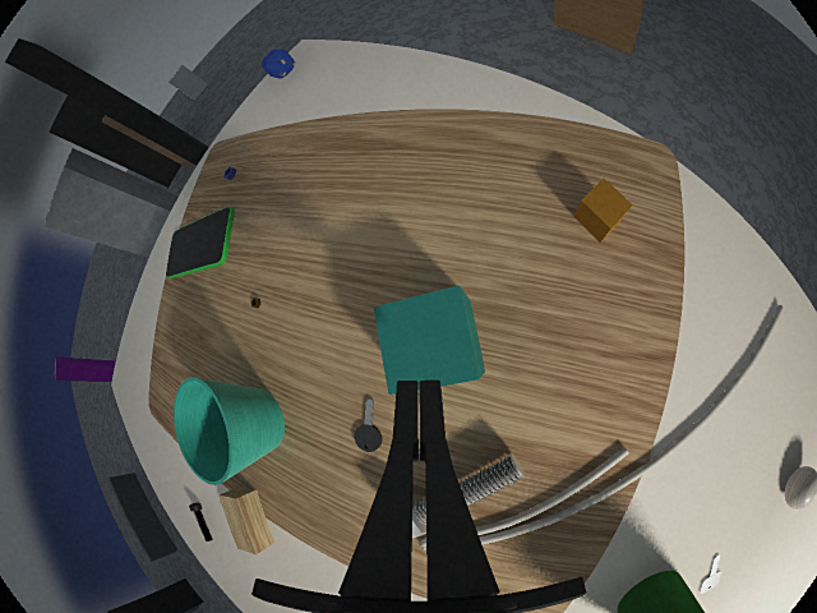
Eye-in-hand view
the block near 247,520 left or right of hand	left
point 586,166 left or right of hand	right
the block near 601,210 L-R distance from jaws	12.1 cm to the right
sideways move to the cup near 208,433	19.4 cm to the left
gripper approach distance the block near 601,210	8.0 cm
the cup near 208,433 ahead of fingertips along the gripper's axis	4.4 cm
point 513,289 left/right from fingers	6.8 cm to the right
